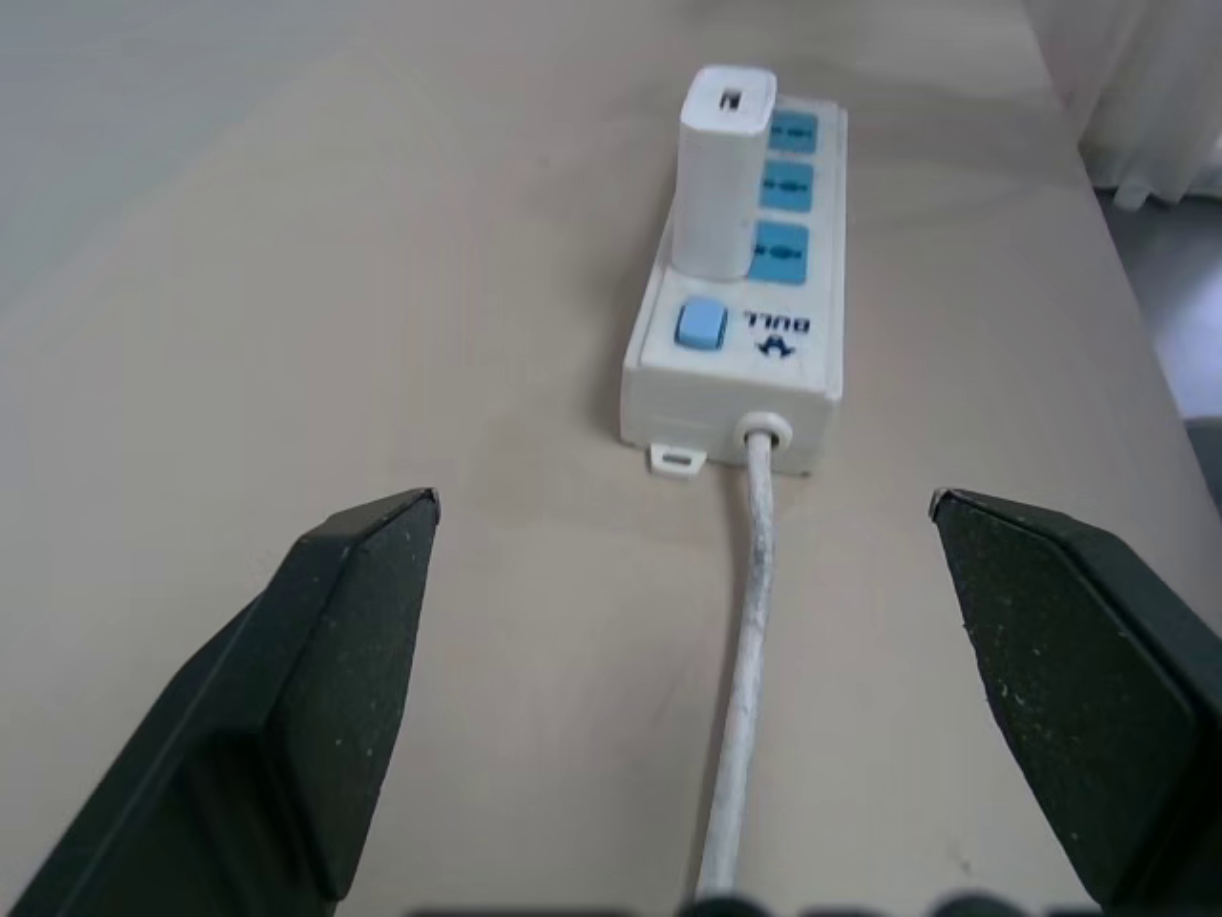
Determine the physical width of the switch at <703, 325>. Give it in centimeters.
1.2
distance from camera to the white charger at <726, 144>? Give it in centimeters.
17.9
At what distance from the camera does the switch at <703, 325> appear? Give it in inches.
7.7
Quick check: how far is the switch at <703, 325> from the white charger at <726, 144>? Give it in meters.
0.044
